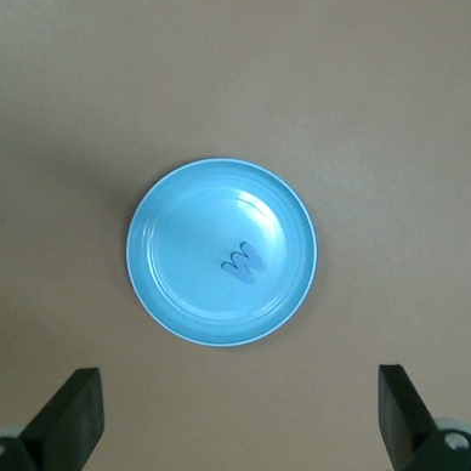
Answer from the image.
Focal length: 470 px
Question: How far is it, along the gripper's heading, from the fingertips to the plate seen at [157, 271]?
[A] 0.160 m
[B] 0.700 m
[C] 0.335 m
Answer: [C] 0.335 m

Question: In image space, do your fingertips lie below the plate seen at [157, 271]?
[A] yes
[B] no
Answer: [A] yes

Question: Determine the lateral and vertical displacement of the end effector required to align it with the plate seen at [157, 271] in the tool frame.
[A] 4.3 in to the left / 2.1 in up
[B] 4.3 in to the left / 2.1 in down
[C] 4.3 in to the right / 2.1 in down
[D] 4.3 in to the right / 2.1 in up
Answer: [B] 4.3 in to the left / 2.1 in down

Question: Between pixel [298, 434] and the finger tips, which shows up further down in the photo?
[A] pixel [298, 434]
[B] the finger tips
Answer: [A] pixel [298, 434]

